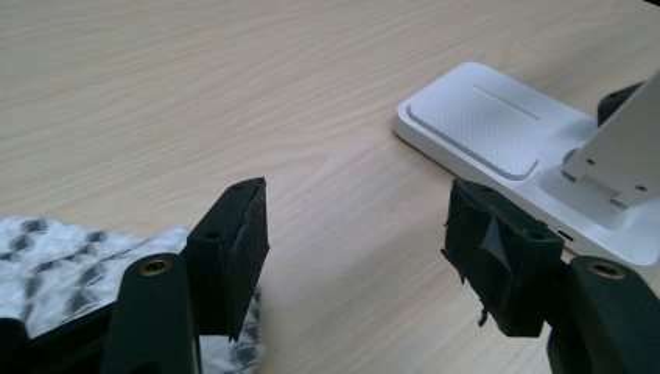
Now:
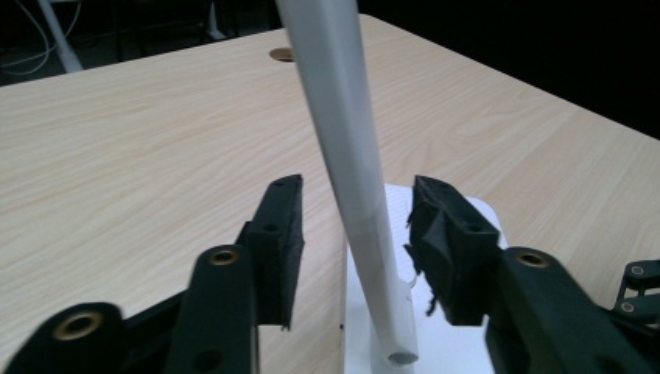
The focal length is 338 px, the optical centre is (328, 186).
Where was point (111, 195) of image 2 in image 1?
[205, 67]
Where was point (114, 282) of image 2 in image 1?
[216, 130]
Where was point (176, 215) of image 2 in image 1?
[264, 85]
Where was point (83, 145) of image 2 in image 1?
[176, 28]
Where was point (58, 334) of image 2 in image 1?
on the gripper
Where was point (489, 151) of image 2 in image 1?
[573, 54]
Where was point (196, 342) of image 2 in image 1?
on the gripper
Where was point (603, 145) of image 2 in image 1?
out of view
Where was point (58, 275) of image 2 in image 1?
[170, 120]
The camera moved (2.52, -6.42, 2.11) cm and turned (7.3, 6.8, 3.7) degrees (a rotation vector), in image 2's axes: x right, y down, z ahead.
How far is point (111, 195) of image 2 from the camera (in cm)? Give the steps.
In image 1: (205, 67)
Lens distortion: small
With the camera's turn undone = (205, 67) rotated by (-7.3, -6.8, -3.7) degrees = (156, 118)
Disparity in y = 118 - 195 = -77 px
Pixels from centre = 118 - 186 = -68 px
Depth = (focal length * move down - pixels from centre * move ahead) / disparity = (338 * (-6.42) - (-68) * 2.11) / (-77) = (-2169.96 - (-143.48)) / (-77) = -2026.48 / (-77) = 26.3 cm
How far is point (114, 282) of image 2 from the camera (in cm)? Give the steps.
In image 1: (216, 130)
Lens distortion: small
With the camera's turn undone = (216, 130) rotated by (-7.3, -6.8, -3.7) degrees = (169, 181)
Disparity in y = 181 - 282 = -101 px
Pixels from centre = 181 - 186 = -5 px
Depth = (focal length * move down - pixels from centre * move ahead) / disparity = (338 * (-6.42) - (-5) * 2.11) / (-101) = (-2169.96 - (-10.55)) / (-101) = -2159.41 / (-101) = 21.4 cm
